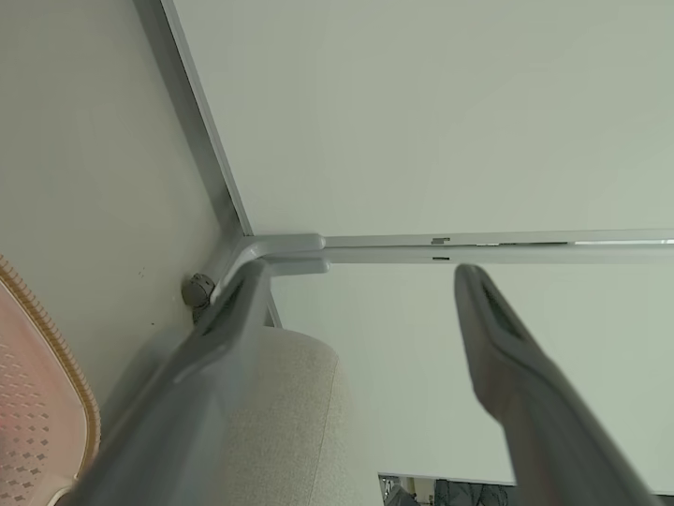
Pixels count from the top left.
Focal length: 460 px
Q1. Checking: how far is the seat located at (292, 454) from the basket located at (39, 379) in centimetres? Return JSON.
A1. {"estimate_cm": 29.6}

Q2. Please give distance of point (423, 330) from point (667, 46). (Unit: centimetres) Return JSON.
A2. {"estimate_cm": 72.5}

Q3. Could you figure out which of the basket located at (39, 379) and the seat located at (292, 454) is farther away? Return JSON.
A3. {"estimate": "seat"}

